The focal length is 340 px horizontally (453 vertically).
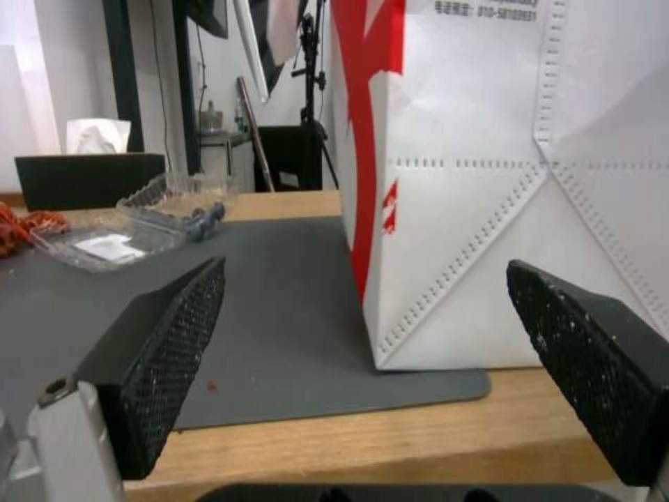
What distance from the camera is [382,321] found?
18.9 centimetres

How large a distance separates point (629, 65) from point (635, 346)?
14.5 centimetres

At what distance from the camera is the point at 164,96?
1229 millimetres

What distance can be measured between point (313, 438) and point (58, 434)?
112mm

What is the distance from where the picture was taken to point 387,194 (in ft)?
0.569

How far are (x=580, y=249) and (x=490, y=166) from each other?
0.063 m

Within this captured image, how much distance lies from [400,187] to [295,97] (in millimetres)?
2748

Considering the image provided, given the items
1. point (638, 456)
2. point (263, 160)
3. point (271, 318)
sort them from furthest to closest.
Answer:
point (263, 160) > point (271, 318) > point (638, 456)

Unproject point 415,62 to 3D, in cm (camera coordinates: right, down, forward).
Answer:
(3.8, -6.8, 16.1)

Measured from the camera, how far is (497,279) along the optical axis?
184 mm

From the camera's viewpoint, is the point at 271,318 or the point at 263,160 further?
the point at 263,160

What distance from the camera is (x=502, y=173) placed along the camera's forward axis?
0.568 ft

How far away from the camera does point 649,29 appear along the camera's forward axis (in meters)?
0.162

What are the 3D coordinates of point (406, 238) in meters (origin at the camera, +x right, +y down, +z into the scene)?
(0.037, -0.005, 0.178)

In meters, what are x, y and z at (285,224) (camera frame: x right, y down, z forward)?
(-0.075, -0.031, 0.517)

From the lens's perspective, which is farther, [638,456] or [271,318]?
[271,318]

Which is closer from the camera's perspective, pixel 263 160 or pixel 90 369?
pixel 90 369

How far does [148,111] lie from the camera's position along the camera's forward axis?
1.131m

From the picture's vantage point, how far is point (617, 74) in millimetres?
166

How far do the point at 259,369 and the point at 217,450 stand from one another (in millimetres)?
56

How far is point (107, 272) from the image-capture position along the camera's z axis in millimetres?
381

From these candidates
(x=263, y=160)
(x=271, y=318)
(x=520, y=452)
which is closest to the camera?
(x=520, y=452)

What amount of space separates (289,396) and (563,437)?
13.6 cm
